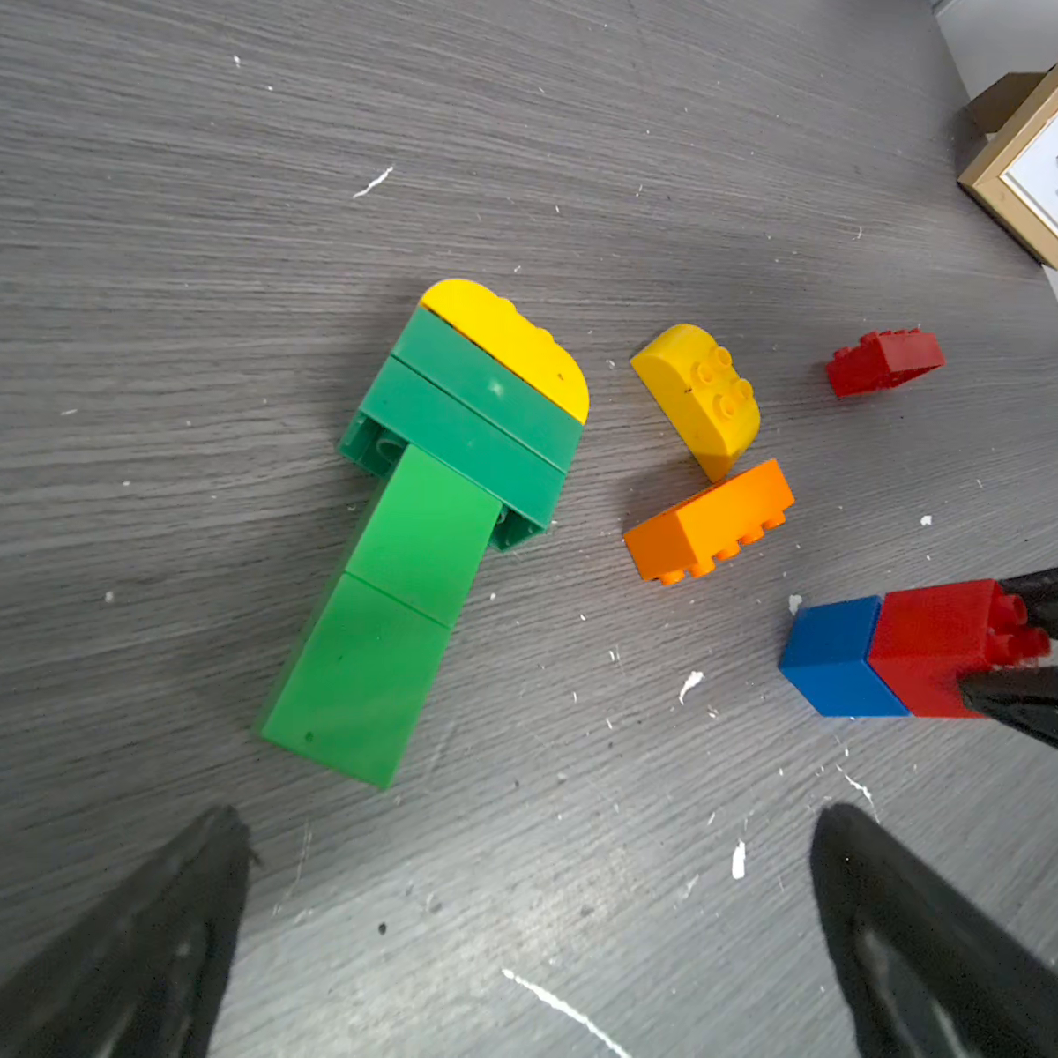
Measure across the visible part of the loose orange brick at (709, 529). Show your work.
Real size ≈ 6.7 cm
Edges: (637, 567), (790, 488)
Size in pixels = sqrt((790 - 637)^2 + (567 - 488)^2) = 172 px
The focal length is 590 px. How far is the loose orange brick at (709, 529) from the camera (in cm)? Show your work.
Distance = focal length * real size / size in pixels = 590 * 6.7 / 172 = 23.0 cm
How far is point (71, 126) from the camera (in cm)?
17.2
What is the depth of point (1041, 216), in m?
0.55
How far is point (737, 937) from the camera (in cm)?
20.5
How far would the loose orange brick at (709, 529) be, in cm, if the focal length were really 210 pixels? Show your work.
Distance = focal length * real size / size in pixels = 210 * 6.7 / 172 = 8.2 cm
